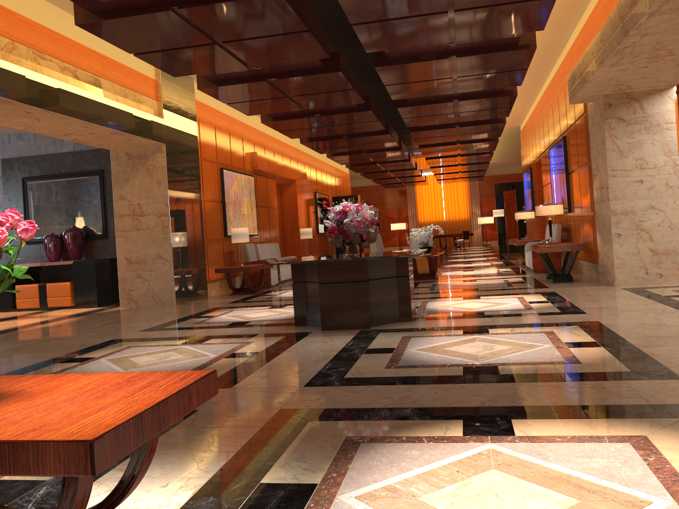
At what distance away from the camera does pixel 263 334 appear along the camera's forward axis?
642 cm

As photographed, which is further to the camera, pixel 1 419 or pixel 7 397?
pixel 7 397

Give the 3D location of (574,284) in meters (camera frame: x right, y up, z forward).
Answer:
(3.59, -0.46, 9.33)

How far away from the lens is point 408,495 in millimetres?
2264

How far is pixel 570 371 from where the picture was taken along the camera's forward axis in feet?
13.0

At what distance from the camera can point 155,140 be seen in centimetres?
995

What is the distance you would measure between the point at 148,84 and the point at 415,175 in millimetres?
15919

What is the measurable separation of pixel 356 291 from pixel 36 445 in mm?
4951

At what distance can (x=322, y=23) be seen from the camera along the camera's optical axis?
29.4 ft

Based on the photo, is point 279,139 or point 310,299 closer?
point 310,299

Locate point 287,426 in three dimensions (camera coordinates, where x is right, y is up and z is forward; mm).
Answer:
(-272, -891, 3206)

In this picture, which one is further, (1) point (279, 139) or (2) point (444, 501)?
(1) point (279, 139)

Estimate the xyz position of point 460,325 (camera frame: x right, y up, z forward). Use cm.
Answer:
(122, -71, 615)

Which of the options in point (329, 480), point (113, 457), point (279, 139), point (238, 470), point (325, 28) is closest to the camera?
point (113, 457)

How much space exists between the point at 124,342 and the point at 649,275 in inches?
274

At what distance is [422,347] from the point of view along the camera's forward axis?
509cm

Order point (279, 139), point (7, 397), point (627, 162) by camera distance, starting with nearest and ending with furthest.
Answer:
point (7, 397) → point (627, 162) → point (279, 139)

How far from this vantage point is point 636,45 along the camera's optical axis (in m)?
6.23

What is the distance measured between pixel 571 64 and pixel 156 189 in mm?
7495

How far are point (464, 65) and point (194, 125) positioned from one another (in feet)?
17.6

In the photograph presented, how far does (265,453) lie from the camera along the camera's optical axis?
2.81 metres

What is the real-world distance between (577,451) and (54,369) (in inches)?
171

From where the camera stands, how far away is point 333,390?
153 inches
